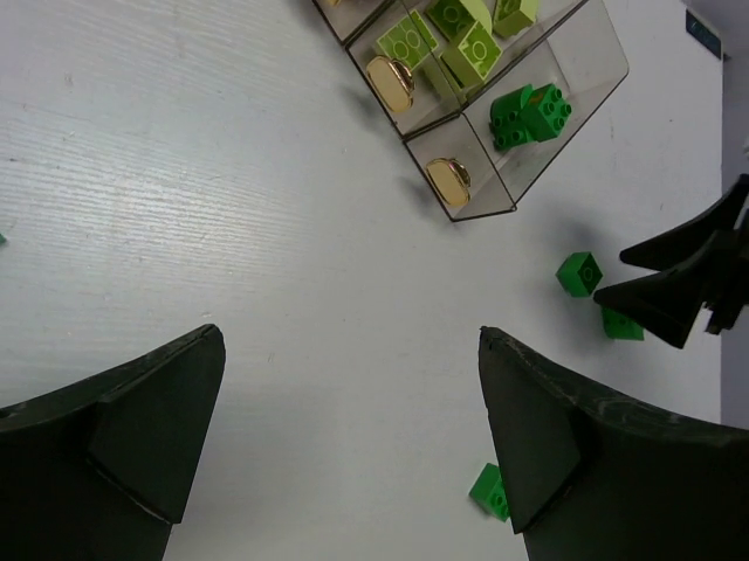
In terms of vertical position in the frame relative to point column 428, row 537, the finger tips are further up.
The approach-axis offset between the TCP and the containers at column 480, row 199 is 18.2 cm.
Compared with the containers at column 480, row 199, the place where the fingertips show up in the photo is lower.
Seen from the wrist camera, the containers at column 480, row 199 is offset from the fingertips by 8.8 cm right.
